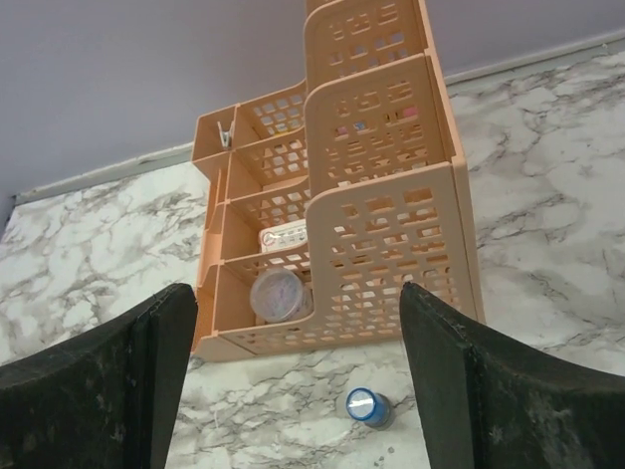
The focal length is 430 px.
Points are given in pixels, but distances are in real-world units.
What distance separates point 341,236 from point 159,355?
164mm

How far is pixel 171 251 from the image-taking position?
2.074 feet

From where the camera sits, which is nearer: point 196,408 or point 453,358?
point 453,358

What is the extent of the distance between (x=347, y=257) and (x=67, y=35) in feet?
1.689

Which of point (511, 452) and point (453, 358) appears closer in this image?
point (511, 452)

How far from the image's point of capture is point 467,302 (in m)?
0.348

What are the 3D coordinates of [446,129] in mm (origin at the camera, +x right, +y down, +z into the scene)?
(72, -56, 231)

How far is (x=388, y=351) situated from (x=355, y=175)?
0.207 metres

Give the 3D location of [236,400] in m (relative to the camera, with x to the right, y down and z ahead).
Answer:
(-0.086, 0.188, 0.486)

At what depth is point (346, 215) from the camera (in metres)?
0.244

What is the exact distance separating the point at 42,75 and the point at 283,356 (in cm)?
52.9

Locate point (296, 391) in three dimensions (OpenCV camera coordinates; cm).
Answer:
(-1.8, 17.0, 46.5)

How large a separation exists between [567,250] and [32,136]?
82.0 centimetres

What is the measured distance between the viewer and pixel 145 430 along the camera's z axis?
0.104m

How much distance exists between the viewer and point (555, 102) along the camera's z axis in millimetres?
515

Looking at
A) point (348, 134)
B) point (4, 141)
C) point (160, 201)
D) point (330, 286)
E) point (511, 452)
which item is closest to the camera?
point (511, 452)

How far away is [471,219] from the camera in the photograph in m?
0.241

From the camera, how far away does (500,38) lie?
555 millimetres

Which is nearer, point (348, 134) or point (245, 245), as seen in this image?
point (348, 134)

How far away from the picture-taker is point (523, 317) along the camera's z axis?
0.416 metres

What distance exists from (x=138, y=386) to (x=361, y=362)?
378 mm

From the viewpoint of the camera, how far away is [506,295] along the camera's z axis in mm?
432

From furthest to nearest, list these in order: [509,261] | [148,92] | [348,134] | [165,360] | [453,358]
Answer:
[148,92] > [509,261] > [348,134] > [165,360] > [453,358]
